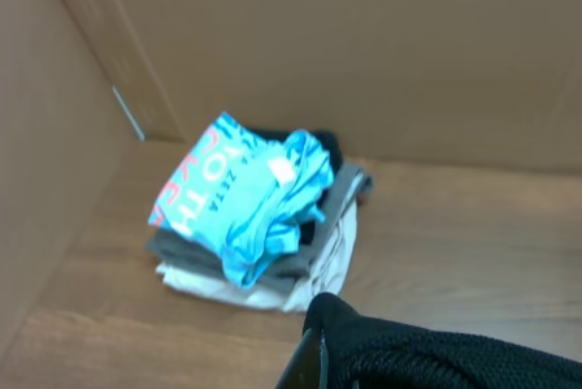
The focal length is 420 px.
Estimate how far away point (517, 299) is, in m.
0.645
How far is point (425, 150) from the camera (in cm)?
79.1
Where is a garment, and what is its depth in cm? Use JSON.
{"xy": [174, 249], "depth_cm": 62.4}
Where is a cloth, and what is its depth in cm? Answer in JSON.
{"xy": [246, 186], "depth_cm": 56.2}
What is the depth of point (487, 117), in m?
0.709
